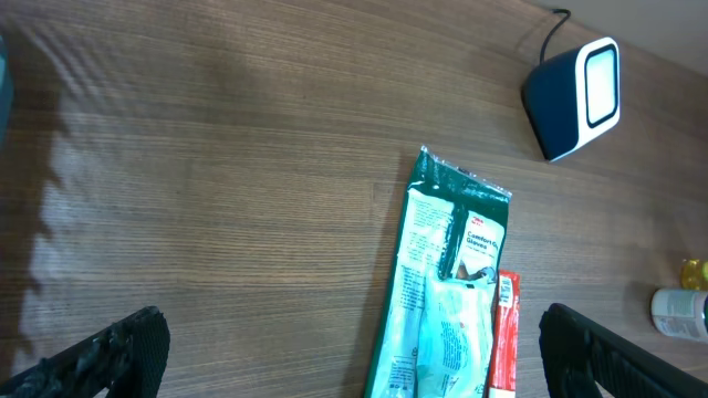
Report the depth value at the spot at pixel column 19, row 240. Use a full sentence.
The spot at pixel column 19, row 240 appears at a camera distance of 0.238 m.
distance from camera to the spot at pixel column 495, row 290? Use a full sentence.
The spot at pixel column 495, row 290 sits 0.386 m from the camera.
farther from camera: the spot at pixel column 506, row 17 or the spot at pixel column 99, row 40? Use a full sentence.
Of the spot at pixel column 506, row 17 and the spot at pixel column 99, row 40, the more remote from the camera is the spot at pixel column 506, row 17.
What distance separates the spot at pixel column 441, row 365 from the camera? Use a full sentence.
The range from the camera to the spot at pixel column 441, row 365 is 0.305 m.
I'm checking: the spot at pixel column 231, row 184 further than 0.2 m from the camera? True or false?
True.
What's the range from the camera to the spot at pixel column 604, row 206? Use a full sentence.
The camera sees the spot at pixel column 604, row 206 at a depth of 0.499 m.
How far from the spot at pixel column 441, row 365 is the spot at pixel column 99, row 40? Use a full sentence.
A string stretched from the spot at pixel column 99, row 40 to the spot at pixel column 441, row 365 would measure 0.380 m.
